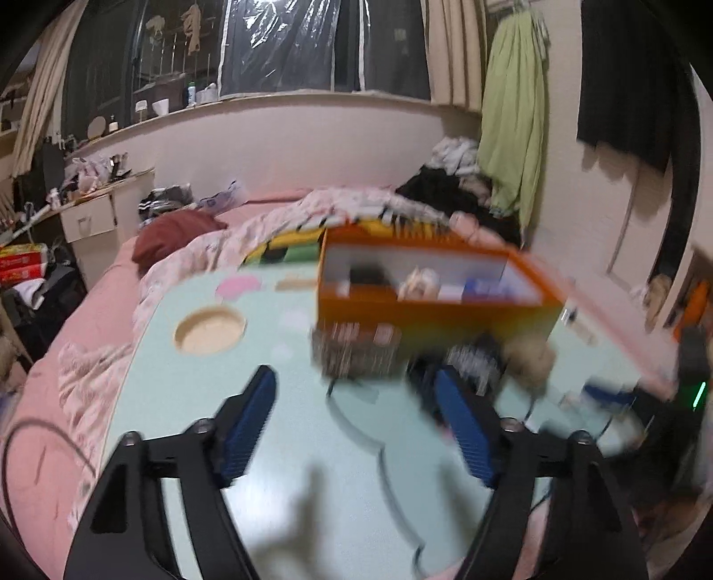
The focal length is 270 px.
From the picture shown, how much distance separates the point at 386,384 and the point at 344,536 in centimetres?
12.4

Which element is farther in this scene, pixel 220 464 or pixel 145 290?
pixel 145 290

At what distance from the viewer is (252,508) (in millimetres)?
121

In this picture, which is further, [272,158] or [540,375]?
[272,158]

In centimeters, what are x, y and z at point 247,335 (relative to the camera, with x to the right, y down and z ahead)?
(-10.2, 3.3, 24.7)

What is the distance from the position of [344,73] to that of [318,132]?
38.8 cm

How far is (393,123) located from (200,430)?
61.23 inches

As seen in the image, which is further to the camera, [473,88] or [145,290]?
[473,88]

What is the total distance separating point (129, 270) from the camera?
728 mm

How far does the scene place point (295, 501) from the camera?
0.129 metres

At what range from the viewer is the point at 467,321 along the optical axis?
200 millimetres

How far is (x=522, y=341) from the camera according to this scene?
0.213m

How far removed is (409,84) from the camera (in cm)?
115.5

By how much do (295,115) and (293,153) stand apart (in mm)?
209

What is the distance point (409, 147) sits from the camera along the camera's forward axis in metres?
1.328

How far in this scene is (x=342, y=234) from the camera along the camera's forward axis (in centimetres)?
29.5

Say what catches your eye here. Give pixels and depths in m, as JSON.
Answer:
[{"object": "card box", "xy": [357, 353], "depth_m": 0.199}]

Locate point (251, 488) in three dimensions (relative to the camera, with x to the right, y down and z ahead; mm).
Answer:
(-63, 116, 132)
